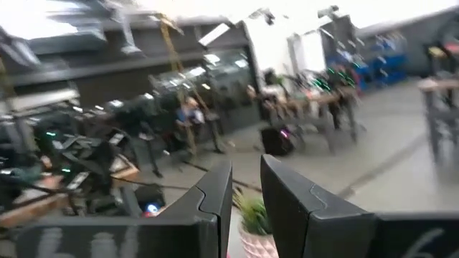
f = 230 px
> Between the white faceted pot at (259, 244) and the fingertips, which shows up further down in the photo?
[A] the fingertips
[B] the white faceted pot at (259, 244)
[B] the white faceted pot at (259, 244)
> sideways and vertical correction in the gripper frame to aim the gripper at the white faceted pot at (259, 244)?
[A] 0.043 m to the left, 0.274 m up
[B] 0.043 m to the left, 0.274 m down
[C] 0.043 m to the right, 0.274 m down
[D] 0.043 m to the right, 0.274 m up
[C] 0.043 m to the right, 0.274 m down
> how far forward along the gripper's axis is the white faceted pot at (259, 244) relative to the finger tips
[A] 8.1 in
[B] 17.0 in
[A] 8.1 in
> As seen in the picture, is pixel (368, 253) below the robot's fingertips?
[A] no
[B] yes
[B] yes
